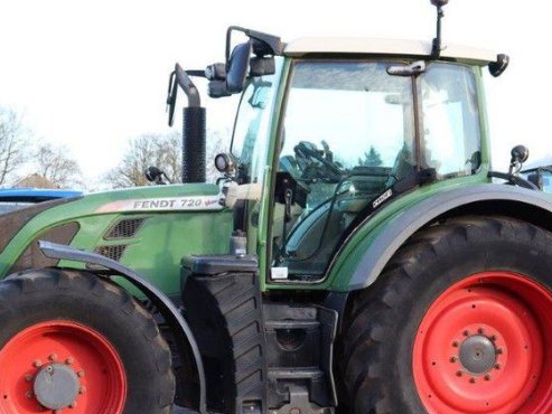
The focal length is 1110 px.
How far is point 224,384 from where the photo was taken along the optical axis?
6342 mm

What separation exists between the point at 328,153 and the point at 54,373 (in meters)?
2.14

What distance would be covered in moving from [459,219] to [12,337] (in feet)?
8.87

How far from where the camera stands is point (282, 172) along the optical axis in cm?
679

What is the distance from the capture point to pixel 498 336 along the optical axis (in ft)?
22.2

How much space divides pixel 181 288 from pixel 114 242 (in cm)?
50

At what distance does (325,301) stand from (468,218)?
1.00 m

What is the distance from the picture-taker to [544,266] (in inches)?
261

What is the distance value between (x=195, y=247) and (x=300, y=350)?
917 millimetres

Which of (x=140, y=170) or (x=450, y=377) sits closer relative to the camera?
(x=450, y=377)

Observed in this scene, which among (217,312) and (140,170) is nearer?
(217,312)

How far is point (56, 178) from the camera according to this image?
49369 millimetres

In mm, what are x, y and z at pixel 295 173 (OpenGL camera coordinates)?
(117, 203, -6831)

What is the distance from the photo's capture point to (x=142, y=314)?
6191mm

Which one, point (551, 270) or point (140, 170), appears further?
point (140, 170)

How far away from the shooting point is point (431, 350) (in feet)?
21.8

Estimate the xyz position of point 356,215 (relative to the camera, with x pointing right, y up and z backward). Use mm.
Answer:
(499, -52, -6866)

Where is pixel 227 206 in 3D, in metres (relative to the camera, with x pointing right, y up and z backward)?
(-0.30, 0.00, -6.83)

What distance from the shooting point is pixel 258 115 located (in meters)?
7.16

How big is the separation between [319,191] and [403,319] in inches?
39.5

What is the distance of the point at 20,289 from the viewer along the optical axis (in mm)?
6044
